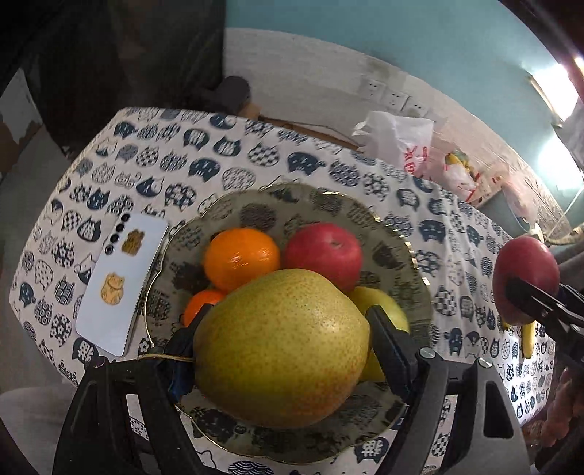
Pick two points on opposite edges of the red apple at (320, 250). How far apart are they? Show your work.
True size: about 6.5 cm
Edge pixels: (290, 238), (361, 267)
Size in pixels = sqrt((361 - 290)^2 + (267 - 238)^2) = 77 px
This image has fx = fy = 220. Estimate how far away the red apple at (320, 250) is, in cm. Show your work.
Depth = focal length * true size / size in pixels = 220 * 6.5 / 77 = 18.6 cm
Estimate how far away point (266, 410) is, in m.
0.069
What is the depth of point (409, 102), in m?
0.581
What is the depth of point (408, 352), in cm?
7.2
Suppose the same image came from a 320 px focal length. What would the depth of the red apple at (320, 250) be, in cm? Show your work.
Depth = focal length * true size / size in pixels = 320 * 6.5 / 77 = 27.0 cm
